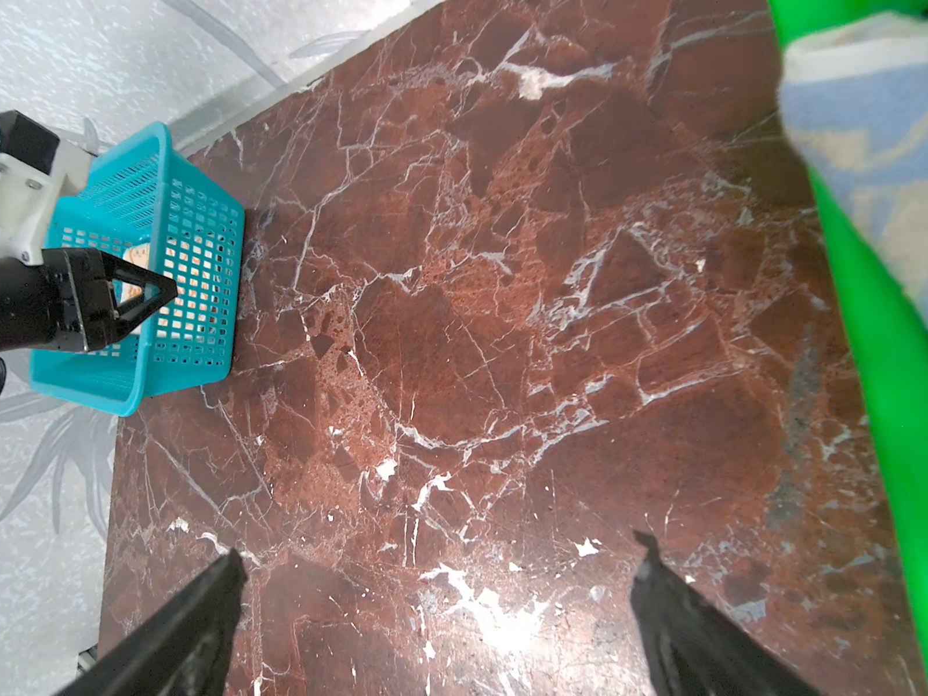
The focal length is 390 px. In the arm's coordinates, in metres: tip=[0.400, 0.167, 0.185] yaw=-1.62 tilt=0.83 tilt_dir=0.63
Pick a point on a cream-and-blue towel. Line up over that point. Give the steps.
Cream-and-blue towel: at (892, 85)
Spot straight below the gripper: (589, 474)
Offset right in the picture: about 0.099 m
Offset up in the picture: about 0.104 m
Picture right, in the arm's axes = (cos(yaw), sin(yaw)) = (cos(-1.62), sin(-1.62)) = (-0.049, -0.999)
Picture up, in the arm's axes = (-sin(yaw), cos(yaw)) = (0.999, -0.049)
Move = offset right * picture right + offset up * picture up = 0.099 * (-0.049, -0.999) + 0.104 * (0.999, -0.049) = (0.099, -0.104) m
Goal = tip + move = (0.400, 0.167) + (0.099, -0.104) = (0.499, 0.063) m
Distance to move = sqrt(0.099^2 + (-0.104)^2) = 0.144 m
Lined up to begin with (within 0.02 m)? 0.144 >= 0.02, so no
